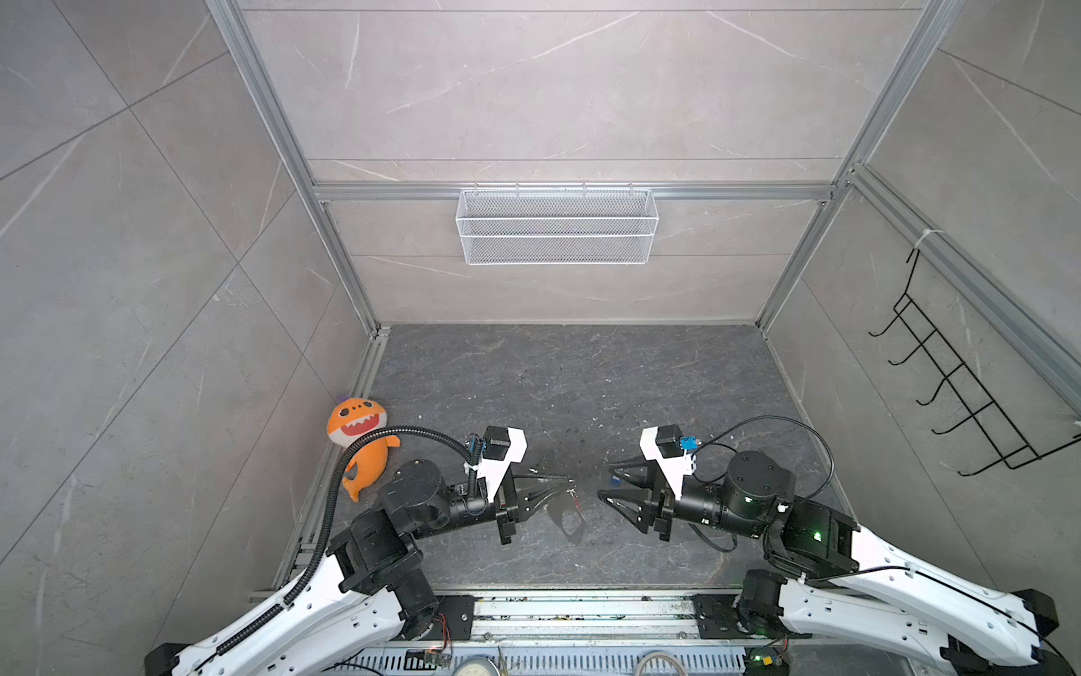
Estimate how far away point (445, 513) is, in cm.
50.7
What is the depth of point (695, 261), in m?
1.095
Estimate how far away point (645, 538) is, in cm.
84.5
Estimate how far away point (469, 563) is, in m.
0.815
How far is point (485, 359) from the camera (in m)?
1.149
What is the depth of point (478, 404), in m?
1.056
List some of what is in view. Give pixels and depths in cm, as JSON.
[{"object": "black wire hook rack", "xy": [929, 339], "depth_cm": 73.3}]
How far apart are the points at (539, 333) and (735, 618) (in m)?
0.808
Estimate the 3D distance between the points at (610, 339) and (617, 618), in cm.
69.2
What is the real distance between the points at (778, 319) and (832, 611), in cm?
84.1
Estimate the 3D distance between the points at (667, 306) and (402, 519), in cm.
98.3
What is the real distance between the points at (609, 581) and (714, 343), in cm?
71.5
